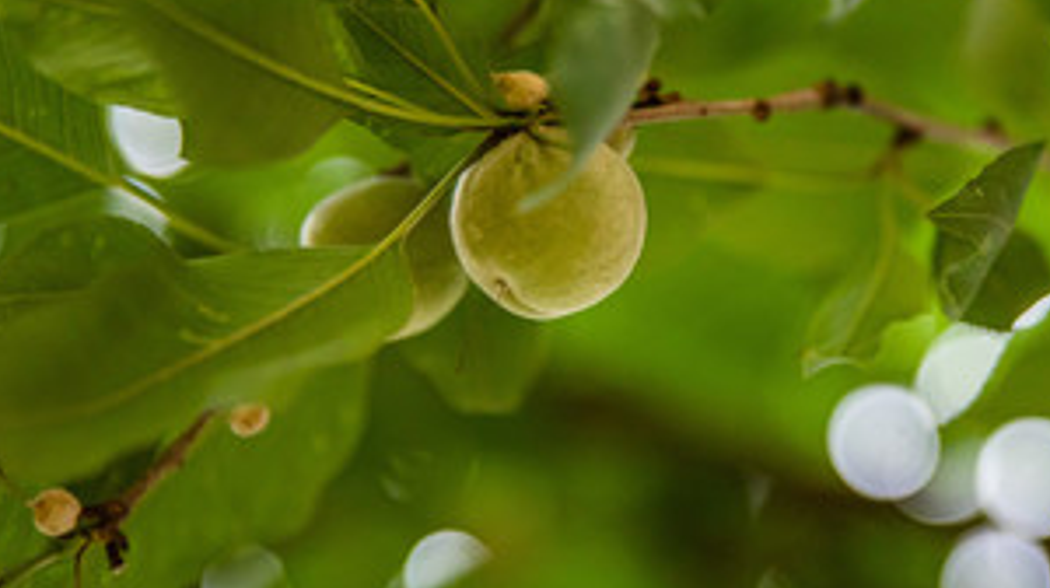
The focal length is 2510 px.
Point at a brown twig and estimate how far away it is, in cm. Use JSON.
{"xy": [904, 131], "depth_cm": 46.9}
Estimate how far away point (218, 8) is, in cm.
32.9
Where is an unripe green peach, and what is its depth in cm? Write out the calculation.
Pixel: (551, 229)
Edges: (453, 222), (645, 232)
Size in pixels = √((645 − 453)² + (232 − 222)²) = 192 px
Actual size ≈ 2.8 cm
Distance from the camera = focal length × actual size ÷ size in pixels = 2510 × 2.8 ÷ 192 = 36.6 cm
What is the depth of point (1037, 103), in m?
0.492
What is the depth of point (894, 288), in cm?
45.4
